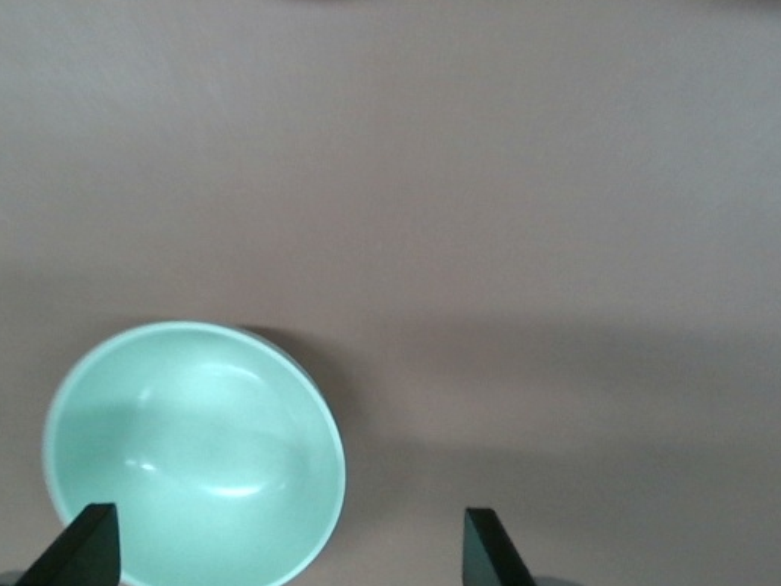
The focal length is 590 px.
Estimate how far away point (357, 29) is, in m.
0.269
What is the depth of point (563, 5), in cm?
26.1
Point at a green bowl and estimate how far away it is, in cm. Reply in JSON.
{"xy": [188, 424], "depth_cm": 30.4}
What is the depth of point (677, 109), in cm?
26.6
